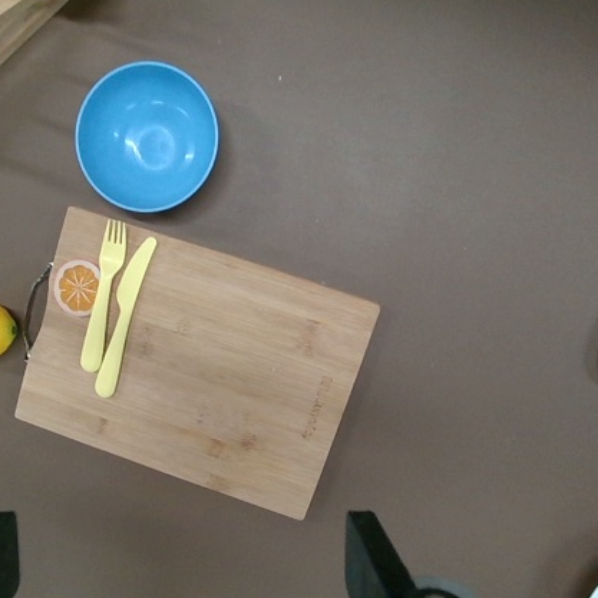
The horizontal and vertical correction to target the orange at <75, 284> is 14 cm left and 6 cm up.
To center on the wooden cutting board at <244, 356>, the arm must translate right.
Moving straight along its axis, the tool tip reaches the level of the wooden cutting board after 40 cm.
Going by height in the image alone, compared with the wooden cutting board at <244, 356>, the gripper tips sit lower.
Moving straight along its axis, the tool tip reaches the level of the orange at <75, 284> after 42 cm.
